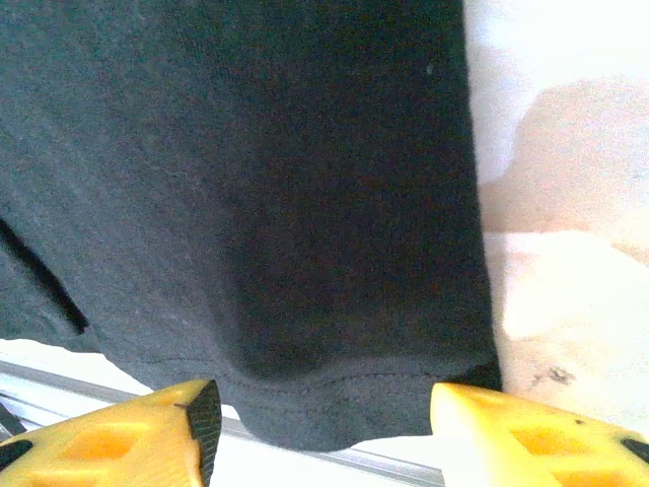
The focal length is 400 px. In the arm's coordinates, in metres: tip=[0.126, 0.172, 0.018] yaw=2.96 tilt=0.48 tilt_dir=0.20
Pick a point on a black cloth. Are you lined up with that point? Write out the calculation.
Black cloth: pixel (239, 202)
Where the gripper would land: (336, 381)
Error right in the picture ≈ -0.020 m
Error up in the picture ≈ 0.045 m
Picture right, in the arm's axes = (cos(yaw), sin(yaw)) = (cos(2.96), sin(2.96)) = (-0.984, 0.181)
Picture up, in the arm's axes = (-sin(yaw), cos(yaw)) = (-0.181, -0.984)
Move = error right * picture right + error up * picture up = -0.020 * (-0.984, 0.181) + 0.045 * (-0.181, -0.984) = (0.012, -0.048) m
Goal = tip + move = (0.126, 0.172) + (0.012, -0.048) = (0.138, 0.124) m
Length of the move = sqrt(0.012^2 + (-0.048)^2) = 0.049 m
Lined up (within 0.02 m)? 0.049 >= 0.02, so no
